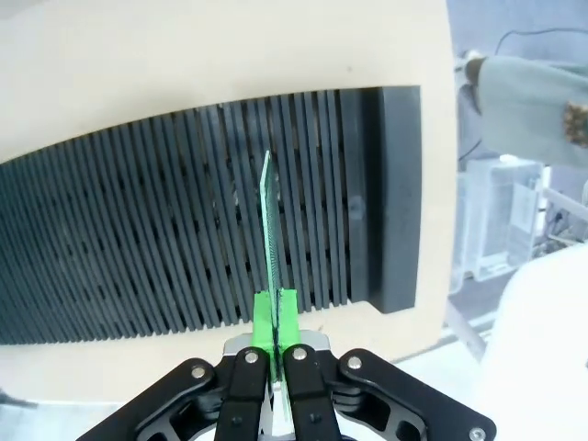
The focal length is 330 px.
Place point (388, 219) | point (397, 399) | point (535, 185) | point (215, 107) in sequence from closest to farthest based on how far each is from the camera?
point (397, 399)
point (215, 107)
point (388, 219)
point (535, 185)

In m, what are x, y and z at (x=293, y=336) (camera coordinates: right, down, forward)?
(-0.001, 0.039, 0.116)

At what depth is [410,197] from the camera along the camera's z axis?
0.224 meters

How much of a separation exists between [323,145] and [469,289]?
1.478m

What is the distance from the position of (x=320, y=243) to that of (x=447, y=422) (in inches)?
7.25

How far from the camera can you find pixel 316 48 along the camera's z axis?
0.717 ft

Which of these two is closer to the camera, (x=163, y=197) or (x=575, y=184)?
(x=163, y=197)

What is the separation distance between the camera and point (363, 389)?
0.296 ft

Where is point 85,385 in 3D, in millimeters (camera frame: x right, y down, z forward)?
(-236, 178, 294)

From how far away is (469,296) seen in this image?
143.4cm

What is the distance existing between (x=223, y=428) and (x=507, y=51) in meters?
1.548

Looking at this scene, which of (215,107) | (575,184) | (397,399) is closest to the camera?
(397,399)

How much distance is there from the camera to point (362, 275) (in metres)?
0.265

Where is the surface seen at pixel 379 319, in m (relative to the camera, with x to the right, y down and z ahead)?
(0.086, 0.092, 0.321)

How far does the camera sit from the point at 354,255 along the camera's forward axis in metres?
0.257

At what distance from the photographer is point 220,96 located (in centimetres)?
22.2

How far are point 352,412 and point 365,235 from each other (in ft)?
0.546

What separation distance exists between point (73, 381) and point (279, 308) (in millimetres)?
326

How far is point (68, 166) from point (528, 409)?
863mm

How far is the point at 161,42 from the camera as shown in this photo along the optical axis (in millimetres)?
199

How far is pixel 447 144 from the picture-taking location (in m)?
0.263

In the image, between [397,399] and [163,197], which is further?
[163,197]

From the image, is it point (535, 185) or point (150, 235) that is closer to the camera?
point (150, 235)
